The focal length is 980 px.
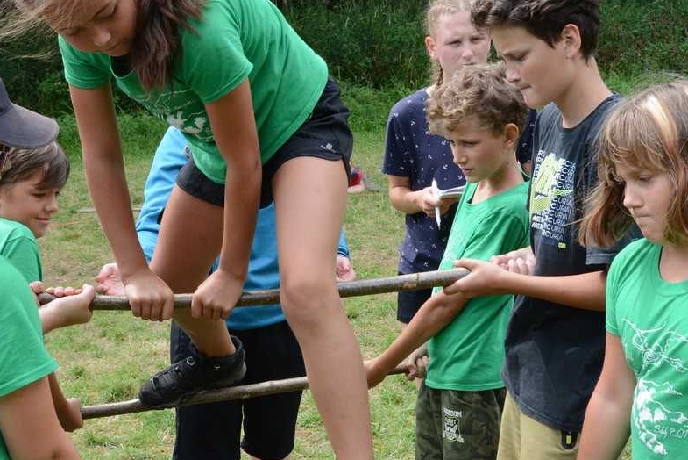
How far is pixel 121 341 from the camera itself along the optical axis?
6.59 meters

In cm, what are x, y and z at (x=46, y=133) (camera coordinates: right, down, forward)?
(-55, -18, 184)

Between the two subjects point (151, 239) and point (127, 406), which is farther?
point (151, 239)

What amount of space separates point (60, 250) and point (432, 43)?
224 inches

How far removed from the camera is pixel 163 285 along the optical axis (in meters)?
2.56

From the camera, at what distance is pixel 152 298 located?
2.53m

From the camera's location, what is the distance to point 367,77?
16.2 metres

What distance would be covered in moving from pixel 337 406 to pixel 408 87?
542 inches

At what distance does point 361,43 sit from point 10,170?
14.1 m

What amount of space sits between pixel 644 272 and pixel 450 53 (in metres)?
1.73

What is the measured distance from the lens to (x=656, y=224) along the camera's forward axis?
1918 millimetres

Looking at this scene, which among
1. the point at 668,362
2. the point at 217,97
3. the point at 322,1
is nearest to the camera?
the point at 668,362

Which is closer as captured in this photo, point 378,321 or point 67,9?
point 67,9

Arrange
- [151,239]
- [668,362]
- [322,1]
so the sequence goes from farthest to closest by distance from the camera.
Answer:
[322,1] → [151,239] → [668,362]

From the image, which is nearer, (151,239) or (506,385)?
(506,385)

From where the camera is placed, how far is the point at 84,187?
37.3 ft

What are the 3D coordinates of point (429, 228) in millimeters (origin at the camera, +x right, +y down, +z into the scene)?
(302, -3, 3428)

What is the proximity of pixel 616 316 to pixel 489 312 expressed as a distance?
2.23 ft

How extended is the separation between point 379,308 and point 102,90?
14.8 ft

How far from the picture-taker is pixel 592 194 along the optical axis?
2169mm

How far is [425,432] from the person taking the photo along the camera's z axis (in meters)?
2.87

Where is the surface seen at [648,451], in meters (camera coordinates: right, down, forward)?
(0.63, 0.46, 1.98)

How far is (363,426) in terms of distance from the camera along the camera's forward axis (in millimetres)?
2359
